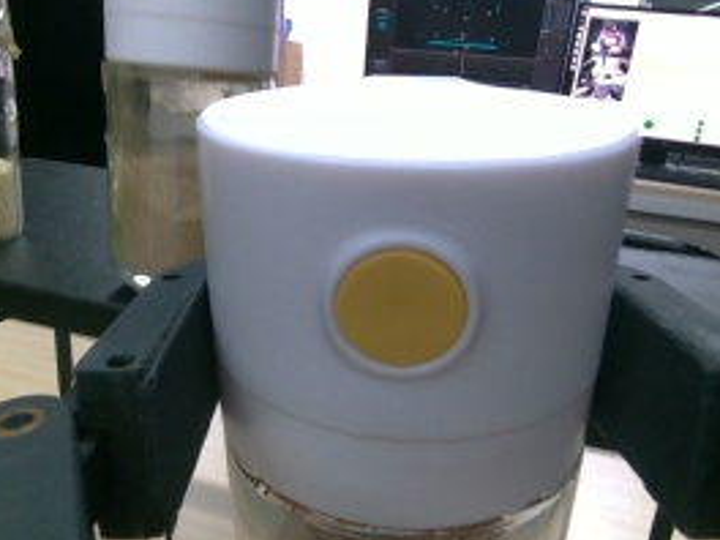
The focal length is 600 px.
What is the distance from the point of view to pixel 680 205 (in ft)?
4.691

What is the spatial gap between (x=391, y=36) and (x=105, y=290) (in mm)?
1748

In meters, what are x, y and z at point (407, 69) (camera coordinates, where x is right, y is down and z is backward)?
(0.147, -0.620, -1.820)

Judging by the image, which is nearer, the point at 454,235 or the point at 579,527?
the point at 454,235

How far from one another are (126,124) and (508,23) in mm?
1741

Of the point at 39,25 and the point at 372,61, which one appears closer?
the point at 39,25

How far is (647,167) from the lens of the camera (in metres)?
1.656

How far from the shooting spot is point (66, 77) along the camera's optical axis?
4.527ft

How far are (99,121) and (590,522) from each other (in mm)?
1355

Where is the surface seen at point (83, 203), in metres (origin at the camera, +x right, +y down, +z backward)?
(-0.158, -0.038, -0.333)

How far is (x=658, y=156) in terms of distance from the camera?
5.598 ft

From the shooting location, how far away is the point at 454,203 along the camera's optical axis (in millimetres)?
53

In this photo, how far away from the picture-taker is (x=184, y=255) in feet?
0.659

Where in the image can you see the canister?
(413, 331)

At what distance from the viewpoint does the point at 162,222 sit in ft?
0.645

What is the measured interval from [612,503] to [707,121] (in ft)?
4.829

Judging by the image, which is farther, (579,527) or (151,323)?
(579,527)

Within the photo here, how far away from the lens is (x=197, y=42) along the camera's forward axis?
178 millimetres
